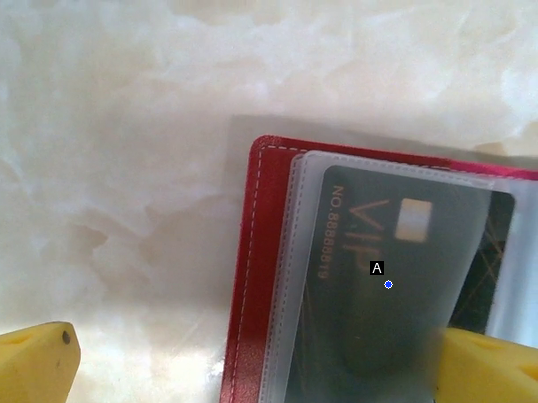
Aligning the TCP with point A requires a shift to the right.
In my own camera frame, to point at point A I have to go up.
